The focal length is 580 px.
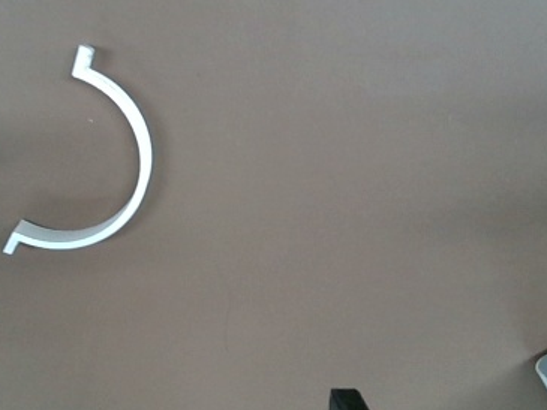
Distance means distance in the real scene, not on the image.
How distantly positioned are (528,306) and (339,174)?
0.228 m

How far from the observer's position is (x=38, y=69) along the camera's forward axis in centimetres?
46.1

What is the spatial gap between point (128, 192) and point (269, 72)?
0.526 ft

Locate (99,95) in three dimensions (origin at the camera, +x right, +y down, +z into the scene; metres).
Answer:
(-0.147, -0.093, 0.474)

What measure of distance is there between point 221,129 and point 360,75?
0.411 ft

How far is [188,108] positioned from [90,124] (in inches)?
3.34

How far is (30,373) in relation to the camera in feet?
1.796

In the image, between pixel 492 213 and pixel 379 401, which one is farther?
pixel 379 401

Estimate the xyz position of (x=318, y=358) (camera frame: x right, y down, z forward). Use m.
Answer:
(0.042, 0.149, 0.578)

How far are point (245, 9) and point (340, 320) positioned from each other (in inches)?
11.78

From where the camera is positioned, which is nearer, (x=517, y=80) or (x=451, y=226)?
(x=517, y=80)

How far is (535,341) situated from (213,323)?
1.024 feet

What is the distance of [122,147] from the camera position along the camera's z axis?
49.0cm

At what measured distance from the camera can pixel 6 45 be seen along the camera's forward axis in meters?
0.451

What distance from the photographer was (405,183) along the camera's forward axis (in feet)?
1.746

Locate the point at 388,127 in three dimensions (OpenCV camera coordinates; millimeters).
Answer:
(98, -67, 514)

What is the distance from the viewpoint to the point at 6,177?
485 mm

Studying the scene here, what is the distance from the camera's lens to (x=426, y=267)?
1.838 feet

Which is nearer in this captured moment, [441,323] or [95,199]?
[95,199]

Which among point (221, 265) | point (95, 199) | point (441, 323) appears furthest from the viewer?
point (441, 323)

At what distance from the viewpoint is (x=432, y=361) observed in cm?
59.3

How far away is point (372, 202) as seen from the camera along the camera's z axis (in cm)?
53.4

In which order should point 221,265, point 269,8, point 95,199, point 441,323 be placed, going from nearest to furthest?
point 269,8 < point 95,199 < point 221,265 < point 441,323
